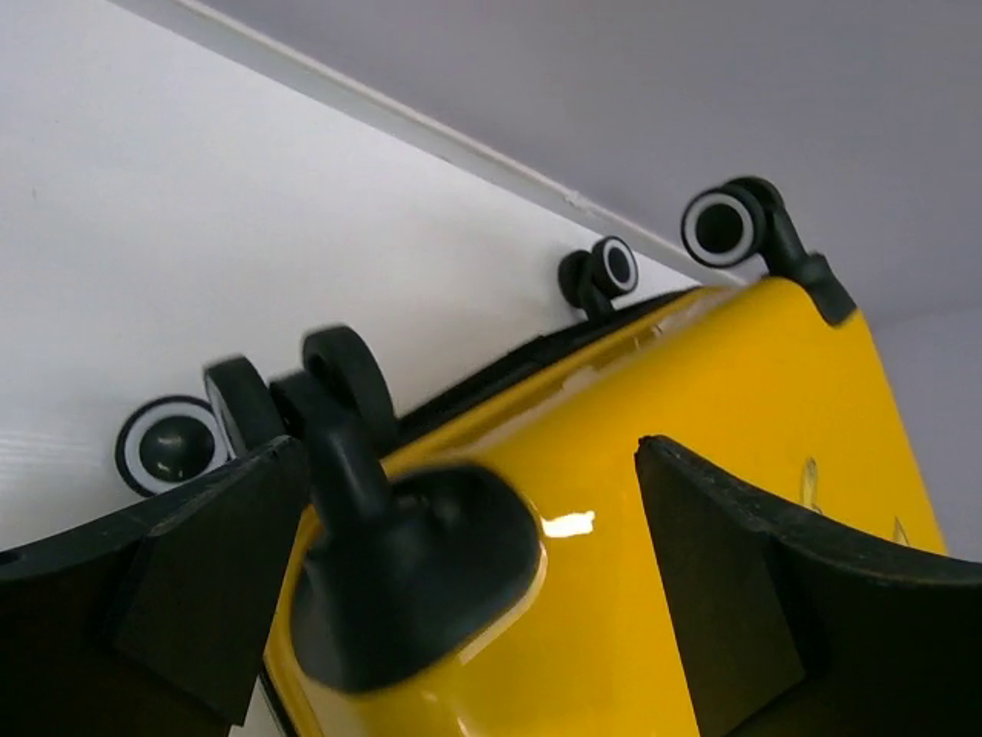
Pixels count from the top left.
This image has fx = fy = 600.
(1) After rotating the frame by 180°, which direction from the black wheel bracket located at x=407, y=568, right or left, would you look to find the yellow shell located at x=608, y=576?
A: right
B: left
Solution: B
(2) Putting the yellow shell located at x=608, y=576 and the black wheel bracket located at x=407, y=568 in a lunchbox without changing their sideways order in the image, on which side does the yellow shell located at x=608, y=576 end up: right or left?
A: right
B: left
Solution: A
